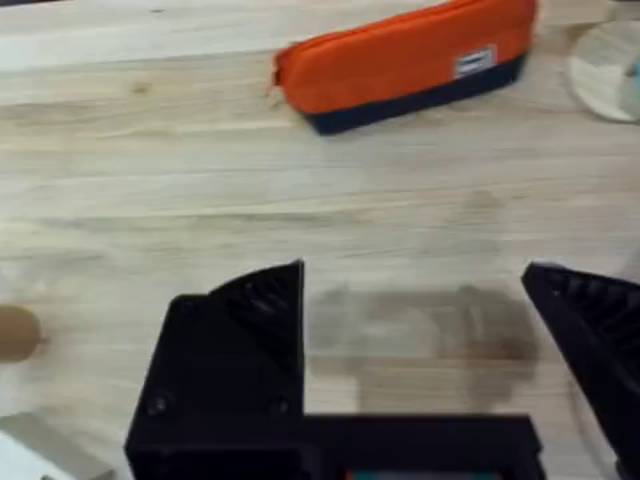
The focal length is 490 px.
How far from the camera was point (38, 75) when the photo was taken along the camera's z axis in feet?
1.905

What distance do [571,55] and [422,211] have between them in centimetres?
20.9

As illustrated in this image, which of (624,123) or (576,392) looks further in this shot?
(624,123)

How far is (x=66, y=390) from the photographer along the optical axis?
1.571ft

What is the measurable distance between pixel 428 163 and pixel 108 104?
36.7cm

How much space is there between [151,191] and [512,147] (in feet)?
1.214

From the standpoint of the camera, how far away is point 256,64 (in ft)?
1.764

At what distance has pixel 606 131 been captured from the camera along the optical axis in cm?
46.2

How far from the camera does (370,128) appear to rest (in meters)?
0.497

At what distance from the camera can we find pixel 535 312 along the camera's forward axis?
432 millimetres

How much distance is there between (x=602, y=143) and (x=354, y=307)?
10.86 inches

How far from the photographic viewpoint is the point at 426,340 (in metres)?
0.439

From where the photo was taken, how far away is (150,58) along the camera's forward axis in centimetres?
56.2

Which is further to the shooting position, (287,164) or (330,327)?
(287,164)

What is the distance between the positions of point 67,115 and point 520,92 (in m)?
0.497

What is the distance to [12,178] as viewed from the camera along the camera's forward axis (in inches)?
21.57

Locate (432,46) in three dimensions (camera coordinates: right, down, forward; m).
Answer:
(0.097, -0.167, 0.424)

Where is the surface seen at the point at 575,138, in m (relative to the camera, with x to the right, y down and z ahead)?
(0.239, -0.096, 0.464)

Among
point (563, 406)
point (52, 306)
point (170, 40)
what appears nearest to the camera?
point (563, 406)

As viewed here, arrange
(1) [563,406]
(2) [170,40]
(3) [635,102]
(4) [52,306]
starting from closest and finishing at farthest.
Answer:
1. (1) [563,406]
2. (3) [635,102]
3. (4) [52,306]
4. (2) [170,40]

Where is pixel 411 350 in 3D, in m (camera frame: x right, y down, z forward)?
(0.082, 0.099, 0.439)

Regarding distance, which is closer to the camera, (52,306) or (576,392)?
(576,392)

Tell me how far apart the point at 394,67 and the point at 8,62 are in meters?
0.484
